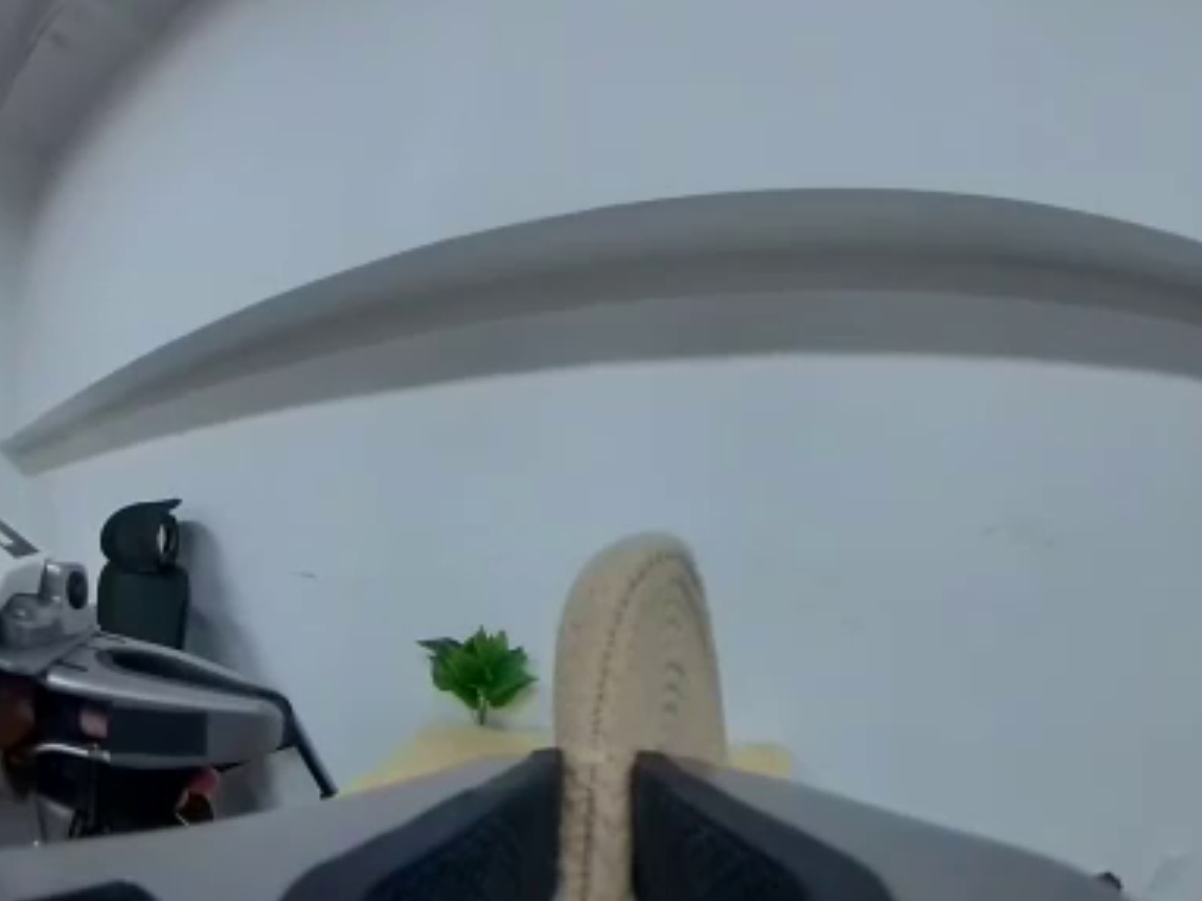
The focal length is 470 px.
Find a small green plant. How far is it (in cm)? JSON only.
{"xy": [481, 667], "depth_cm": 73.9}
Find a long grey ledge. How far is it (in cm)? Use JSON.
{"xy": [779, 258], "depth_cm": 63.0}
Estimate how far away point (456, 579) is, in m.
0.80
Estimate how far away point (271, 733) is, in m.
0.17
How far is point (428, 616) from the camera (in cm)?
81.6
